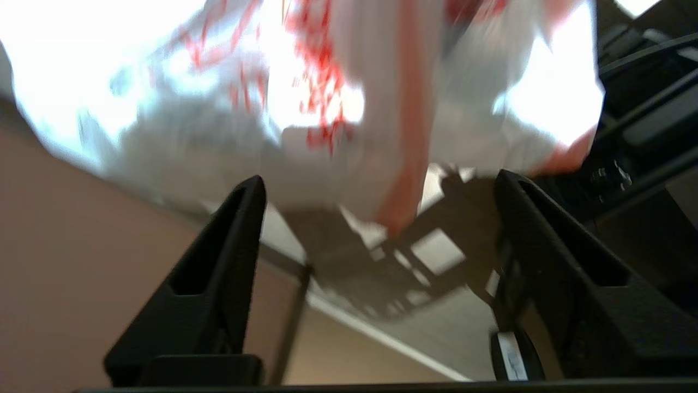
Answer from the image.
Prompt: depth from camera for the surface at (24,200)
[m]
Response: Approximately 0.492 m

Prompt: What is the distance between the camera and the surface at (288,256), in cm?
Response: Approximately 65.2 cm

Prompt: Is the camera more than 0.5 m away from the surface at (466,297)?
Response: Yes

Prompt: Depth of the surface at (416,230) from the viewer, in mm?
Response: Approximately 577 mm

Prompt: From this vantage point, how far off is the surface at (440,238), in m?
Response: Approximately 0.571 m

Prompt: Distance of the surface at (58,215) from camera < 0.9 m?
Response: Yes

